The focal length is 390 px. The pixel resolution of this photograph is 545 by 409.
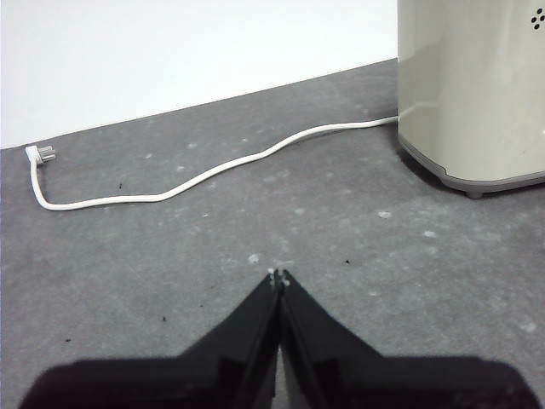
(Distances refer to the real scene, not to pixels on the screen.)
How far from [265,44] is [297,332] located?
70.4 centimetres

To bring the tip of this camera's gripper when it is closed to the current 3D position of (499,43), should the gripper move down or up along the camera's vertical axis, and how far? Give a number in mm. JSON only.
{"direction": "up", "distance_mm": 141}

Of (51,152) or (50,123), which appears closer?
(51,152)

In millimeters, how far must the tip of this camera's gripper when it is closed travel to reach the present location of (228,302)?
179

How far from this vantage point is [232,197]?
42.1cm

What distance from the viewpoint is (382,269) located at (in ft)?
0.96

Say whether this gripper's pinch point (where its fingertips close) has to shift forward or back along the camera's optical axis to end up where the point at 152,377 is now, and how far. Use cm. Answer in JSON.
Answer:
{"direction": "back", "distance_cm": 6.9}

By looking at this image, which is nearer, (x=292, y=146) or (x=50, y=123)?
(x=292, y=146)

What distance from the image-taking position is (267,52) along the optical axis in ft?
2.37

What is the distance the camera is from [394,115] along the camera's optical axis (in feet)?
1.76

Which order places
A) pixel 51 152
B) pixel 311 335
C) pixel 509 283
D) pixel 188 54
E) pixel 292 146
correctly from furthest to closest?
1. pixel 188 54
2. pixel 51 152
3. pixel 292 146
4. pixel 509 283
5. pixel 311 335

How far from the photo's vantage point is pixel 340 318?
0.26 metres

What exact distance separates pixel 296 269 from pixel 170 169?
0.892ft

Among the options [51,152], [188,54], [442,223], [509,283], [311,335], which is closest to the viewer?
[311,335]

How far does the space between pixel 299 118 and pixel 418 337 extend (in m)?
0.41

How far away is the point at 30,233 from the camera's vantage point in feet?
1.42

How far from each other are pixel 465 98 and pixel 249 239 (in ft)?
0.69

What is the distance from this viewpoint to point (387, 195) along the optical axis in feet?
1.23

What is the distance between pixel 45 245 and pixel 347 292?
0.32 m

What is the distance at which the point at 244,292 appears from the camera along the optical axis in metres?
0.30

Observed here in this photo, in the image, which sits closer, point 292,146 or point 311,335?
point 311,335

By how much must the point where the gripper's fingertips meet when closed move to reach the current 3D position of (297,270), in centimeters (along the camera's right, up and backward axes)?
(1.4, -2.3, -18.5)

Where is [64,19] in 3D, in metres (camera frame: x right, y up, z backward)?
(-0.343, 0.297, -0.619)

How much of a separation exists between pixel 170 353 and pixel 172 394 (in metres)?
0.23

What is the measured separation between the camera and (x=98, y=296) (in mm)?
325

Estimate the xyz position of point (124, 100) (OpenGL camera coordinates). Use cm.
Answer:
(-27.9, 19.0, -70.3)

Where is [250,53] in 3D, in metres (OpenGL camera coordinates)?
(-0.052, 0.280, -0.715)
